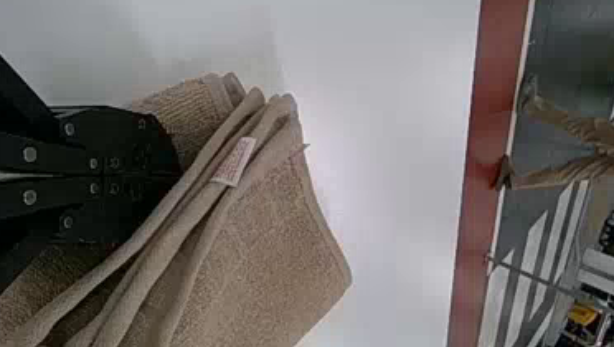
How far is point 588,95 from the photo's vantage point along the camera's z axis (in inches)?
164.70

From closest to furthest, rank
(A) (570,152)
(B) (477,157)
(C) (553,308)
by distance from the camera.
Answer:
(B) (477,157), (A) (570,152), (C) (553,308)

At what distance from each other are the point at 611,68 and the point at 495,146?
3.311 meters

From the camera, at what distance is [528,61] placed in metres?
2.690

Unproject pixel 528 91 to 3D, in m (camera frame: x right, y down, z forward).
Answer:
(1.750, -0.645, 2.848)

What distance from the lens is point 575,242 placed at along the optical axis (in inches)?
241.77

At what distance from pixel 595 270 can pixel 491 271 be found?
4.257 metres

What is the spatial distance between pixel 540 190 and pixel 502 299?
1.312 meters

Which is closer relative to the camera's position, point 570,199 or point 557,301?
point 570,199

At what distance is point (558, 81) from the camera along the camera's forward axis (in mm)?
3298

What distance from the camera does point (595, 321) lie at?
7.422m

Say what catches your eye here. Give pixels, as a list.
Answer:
- towel (261, 251)

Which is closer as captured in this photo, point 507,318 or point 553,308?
point 507,318

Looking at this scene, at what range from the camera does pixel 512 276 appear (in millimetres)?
4143

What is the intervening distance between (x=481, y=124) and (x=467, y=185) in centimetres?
43.9

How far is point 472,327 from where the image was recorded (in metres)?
3.652

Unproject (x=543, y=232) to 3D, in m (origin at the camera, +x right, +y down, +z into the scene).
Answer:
(2.972, 0.737, 4.529)

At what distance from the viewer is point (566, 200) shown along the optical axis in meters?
4.941
